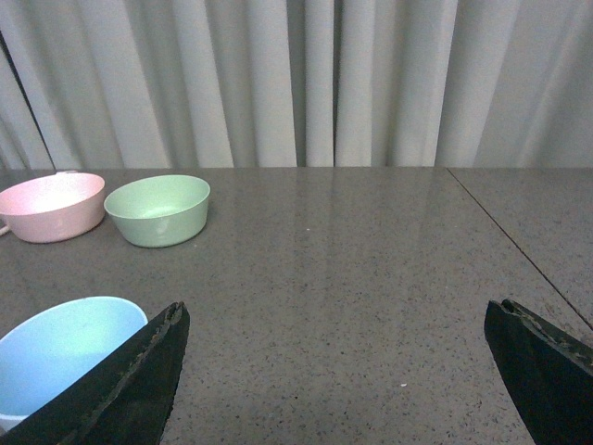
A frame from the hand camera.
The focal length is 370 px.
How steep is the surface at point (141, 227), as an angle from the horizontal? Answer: roughly 76 degrees
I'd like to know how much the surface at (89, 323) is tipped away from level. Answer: roughly 80 degrees
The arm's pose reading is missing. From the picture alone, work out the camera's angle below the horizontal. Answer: roughly 29 degrees
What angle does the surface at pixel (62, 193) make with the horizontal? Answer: roughly 60 degrees
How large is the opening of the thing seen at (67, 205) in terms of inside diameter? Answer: roughly 10.7 cm
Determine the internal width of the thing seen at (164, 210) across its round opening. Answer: roughly 11.5 cm
